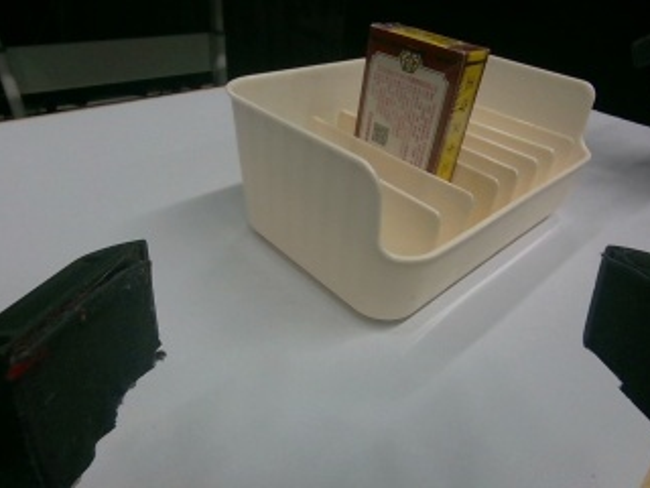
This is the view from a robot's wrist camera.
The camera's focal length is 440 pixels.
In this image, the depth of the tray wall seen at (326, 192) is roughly 205 millimetres.
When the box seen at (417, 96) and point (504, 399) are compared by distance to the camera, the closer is point (504, 399).
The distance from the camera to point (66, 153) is 361 millimetres.
